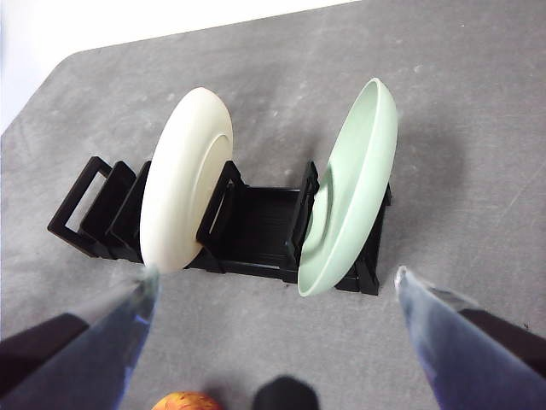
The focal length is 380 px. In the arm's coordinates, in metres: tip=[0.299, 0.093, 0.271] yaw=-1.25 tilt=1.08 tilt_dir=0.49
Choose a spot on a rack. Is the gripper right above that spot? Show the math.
Rack: pixel (255, 230)
Spot straight below the gripper: below the image
Offset right in the image ≈ -0.104 m
Offset up in the image ≈ 0.207 m
Image right, in the arm's axes = (cos(yaw), sin(yaw)) = (cos(-1.25), sin(-1.25)) = (0.315, -0.949)
Image up, in the arm's axes = (-sin(yaw), cos(yaw)) = (0.949, 0.315)
Move = offset right * image right + offset up * image up = -0.104 * (0.315, -0.949) + 0.207 * (0.949, 0.315) = (0.164, 0.164) m
Goal = tip + move = (0.299, 0.093) + (0.164, 0.164) = (0.463, 0.257) m
Length of the move = sqrt(0.164^2 + 0.164^2) = 0.232 m
Lined up (within 0.02 m)? 0.232 >= 0.02, so no
